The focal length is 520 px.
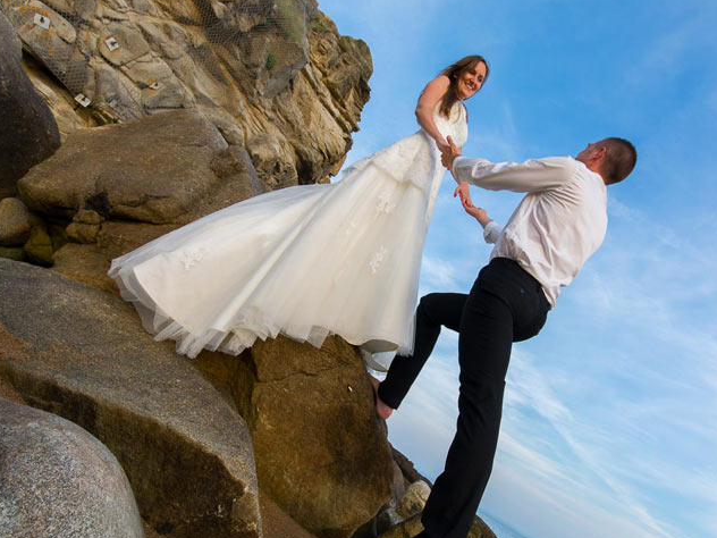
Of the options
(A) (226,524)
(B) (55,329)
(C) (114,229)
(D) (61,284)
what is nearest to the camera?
(A) (226,524)

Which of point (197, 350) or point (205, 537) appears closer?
point (205, 537)

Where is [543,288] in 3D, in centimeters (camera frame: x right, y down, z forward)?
(112, 12, 303)

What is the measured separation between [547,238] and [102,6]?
15.3m

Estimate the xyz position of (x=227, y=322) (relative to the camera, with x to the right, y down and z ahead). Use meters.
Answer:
(-0.81, 0.34, 3.29)

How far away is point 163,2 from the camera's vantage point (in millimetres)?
16450

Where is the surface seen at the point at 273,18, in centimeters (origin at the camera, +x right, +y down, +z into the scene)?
(-302, -910, 1915)

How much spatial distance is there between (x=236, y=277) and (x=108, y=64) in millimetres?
12896

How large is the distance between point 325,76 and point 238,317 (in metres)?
23.8

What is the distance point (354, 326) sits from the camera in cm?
368

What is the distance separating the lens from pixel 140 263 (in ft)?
11.2

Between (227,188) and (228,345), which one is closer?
(228,345)

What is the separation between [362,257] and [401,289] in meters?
0.37

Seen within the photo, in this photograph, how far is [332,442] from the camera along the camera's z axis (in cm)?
347

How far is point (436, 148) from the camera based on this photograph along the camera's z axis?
4.21 meters

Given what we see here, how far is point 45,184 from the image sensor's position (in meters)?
5.07

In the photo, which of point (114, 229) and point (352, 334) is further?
point (114, 229)

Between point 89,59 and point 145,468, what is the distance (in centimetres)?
1334

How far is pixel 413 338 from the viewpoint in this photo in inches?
147

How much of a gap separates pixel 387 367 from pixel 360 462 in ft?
2.74

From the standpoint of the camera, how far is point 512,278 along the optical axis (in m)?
2.92

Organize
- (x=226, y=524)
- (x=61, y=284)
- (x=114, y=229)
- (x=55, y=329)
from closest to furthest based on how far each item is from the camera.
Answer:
(x=226, y=524), (x=55, y=329), (x=61, y=284), (x=114, y=229)

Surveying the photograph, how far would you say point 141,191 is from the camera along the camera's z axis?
194 inches
